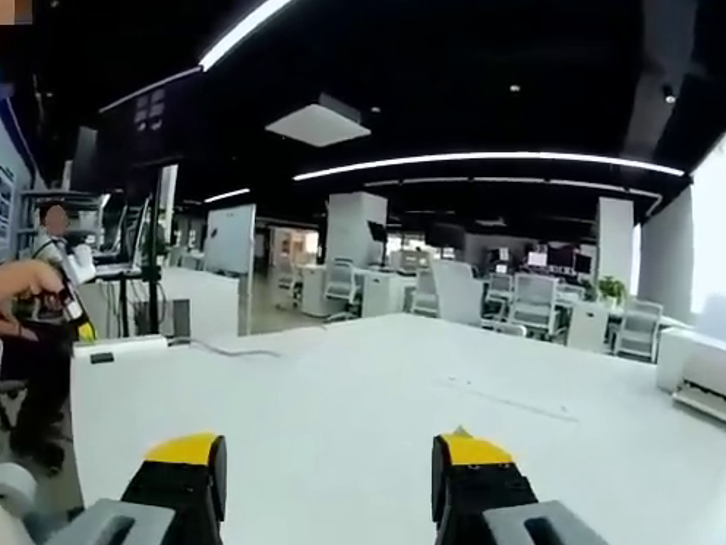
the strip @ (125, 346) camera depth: 49 cm
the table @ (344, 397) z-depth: 46 cm
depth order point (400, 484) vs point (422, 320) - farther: point (422, 320)
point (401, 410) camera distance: 43 cm
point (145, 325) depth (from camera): 160 cm
